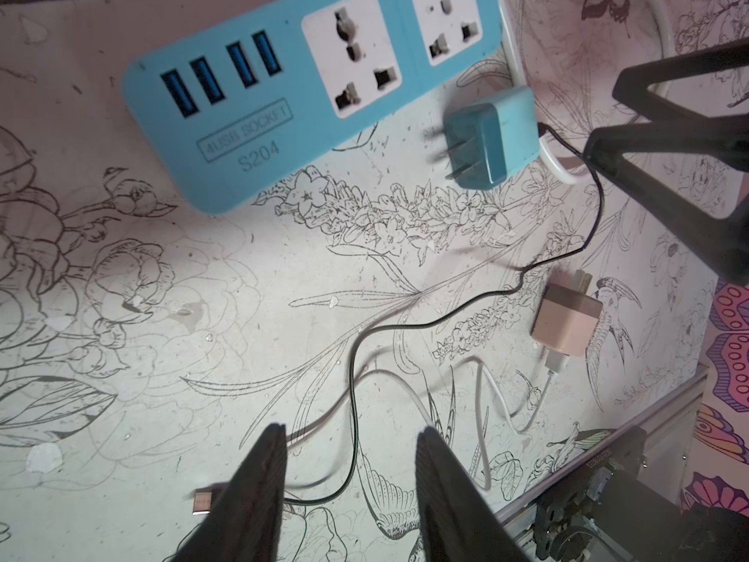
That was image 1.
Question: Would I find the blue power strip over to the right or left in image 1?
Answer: left

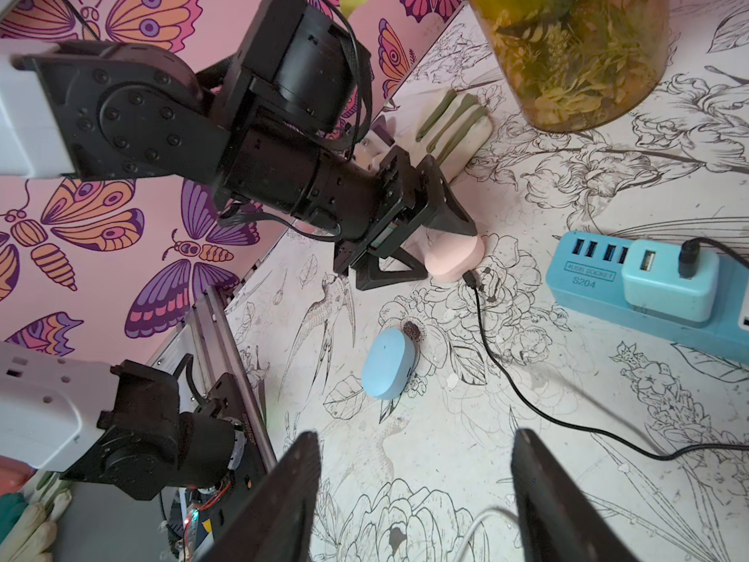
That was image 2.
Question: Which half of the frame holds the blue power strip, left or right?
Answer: right

